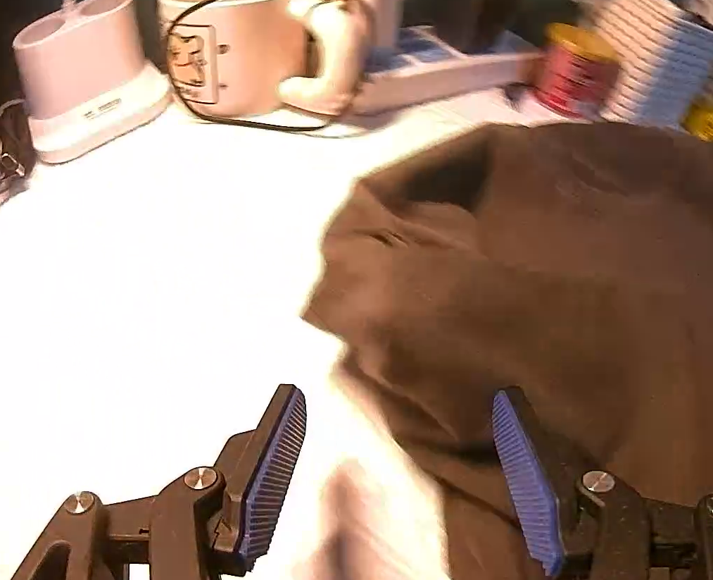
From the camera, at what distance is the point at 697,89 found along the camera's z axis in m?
0.26

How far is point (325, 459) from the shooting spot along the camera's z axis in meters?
0.15

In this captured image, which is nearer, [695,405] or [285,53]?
[695,405]

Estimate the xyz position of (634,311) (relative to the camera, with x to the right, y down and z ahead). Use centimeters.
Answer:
(13.7, 1.1, 18.2)

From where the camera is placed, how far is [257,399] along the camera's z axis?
0.513ft

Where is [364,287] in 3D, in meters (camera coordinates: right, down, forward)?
(0.003, -0.001, 0.130)

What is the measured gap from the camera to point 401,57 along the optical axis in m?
0.26

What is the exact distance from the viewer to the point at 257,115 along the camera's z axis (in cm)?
25.2

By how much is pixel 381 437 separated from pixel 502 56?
0.29 meters

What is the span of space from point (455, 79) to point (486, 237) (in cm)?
14.4

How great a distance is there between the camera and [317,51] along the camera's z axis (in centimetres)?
24.0

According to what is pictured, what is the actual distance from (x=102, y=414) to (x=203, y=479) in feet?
0.32

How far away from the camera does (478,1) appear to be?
0.784 ft

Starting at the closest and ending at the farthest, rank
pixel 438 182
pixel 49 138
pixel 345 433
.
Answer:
pixel 345 433
pixel 438 182
pixel 49 138

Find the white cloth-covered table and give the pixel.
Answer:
(108,272)

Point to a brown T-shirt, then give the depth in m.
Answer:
[629,300], 0.185 m

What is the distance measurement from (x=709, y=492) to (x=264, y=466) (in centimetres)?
19.3

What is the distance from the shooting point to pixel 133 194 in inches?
8.16

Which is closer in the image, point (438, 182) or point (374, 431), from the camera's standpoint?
point (374, 431)

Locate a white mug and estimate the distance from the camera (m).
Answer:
(242, 39), 0.208 m
